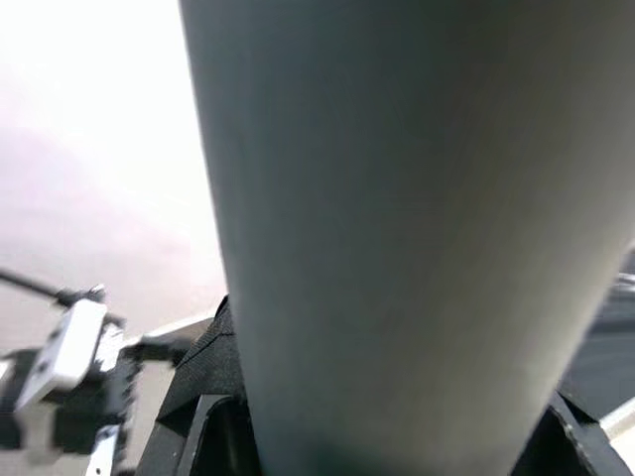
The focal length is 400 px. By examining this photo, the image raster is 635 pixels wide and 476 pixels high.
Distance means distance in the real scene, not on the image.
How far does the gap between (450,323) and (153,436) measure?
47 millimetres

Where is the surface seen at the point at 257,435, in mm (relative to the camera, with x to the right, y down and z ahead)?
(-10, 35, 68)

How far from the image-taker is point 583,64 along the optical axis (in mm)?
39

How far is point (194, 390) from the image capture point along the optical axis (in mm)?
65

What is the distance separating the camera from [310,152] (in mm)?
43

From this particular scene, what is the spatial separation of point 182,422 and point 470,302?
4.7 centimetres

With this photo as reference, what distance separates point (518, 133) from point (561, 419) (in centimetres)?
5.0

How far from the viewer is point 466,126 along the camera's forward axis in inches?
1.56

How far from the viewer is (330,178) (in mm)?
44

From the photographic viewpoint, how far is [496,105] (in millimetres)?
39

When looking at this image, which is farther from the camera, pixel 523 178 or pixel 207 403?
pixel 207 403

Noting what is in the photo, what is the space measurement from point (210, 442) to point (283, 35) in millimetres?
57

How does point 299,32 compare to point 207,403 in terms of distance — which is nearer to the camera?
point 299,32

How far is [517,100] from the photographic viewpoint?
3.9 centimetres

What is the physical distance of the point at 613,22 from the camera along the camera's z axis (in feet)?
0.127

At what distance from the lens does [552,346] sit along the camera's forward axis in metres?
0.055

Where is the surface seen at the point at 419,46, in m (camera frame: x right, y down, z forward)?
(0.009, -0.017, 0.038)

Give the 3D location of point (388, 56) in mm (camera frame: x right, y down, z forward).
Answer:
(7, -17, 38)

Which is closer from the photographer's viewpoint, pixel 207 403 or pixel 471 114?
pixel 471 114
